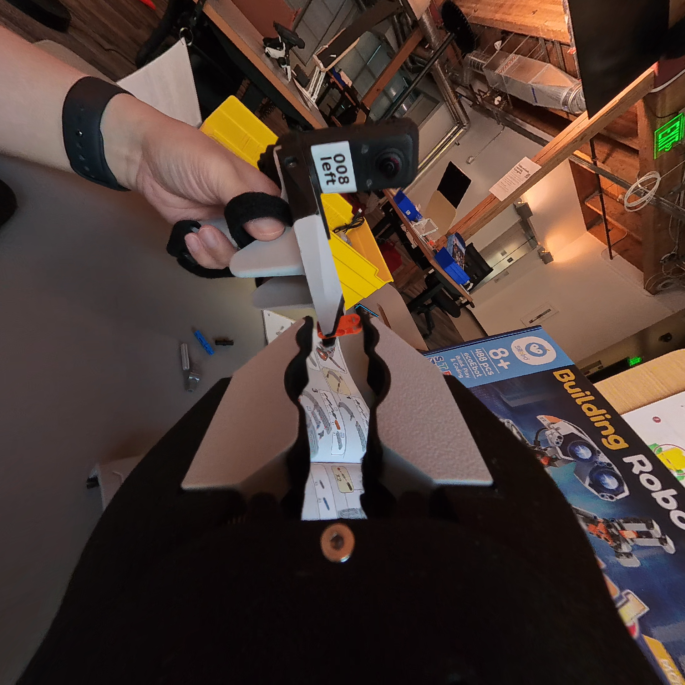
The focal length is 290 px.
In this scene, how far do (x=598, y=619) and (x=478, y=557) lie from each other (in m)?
0.019

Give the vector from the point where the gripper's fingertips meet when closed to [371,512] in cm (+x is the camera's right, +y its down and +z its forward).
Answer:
(2.8, 16.6, 10.6)

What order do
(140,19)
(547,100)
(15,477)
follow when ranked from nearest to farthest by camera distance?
(15,477), (140,19), (547,100)

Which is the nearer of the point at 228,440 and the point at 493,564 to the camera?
the point at 493,564

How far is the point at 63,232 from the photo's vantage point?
22.0cm

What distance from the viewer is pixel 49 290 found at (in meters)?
0.189

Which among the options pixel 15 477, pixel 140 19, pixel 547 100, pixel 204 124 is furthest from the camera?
pixel 547 100

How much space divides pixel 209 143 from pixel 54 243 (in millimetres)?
141

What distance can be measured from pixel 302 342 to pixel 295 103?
1563 millimetres

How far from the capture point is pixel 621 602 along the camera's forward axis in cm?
19.9

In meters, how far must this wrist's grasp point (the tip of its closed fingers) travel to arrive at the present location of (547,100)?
5.133

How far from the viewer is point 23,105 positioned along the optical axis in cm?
17.7

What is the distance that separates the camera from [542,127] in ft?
15.966

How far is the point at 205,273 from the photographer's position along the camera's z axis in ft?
0.720

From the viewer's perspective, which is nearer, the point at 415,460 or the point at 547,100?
the point at 415,460

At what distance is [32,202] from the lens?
216mm

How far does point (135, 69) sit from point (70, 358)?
123.53 inches

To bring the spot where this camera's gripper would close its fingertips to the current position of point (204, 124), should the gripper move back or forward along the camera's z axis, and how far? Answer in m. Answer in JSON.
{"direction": "forward", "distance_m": 0.257}

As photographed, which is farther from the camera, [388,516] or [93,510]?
[388,516]

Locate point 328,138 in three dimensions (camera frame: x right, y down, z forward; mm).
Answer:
(-10, -151, 212)

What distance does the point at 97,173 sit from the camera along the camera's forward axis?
19.9cm

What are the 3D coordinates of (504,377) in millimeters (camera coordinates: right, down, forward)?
(184, 40, 326)

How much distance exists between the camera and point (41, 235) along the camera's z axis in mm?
207

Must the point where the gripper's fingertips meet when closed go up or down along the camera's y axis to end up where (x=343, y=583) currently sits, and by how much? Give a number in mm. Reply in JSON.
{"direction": "down", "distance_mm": 51}

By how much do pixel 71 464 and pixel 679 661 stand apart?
0.376 metres

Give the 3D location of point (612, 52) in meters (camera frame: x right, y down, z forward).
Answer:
(2.135, -2.299, 2.277)

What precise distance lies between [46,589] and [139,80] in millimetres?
1675
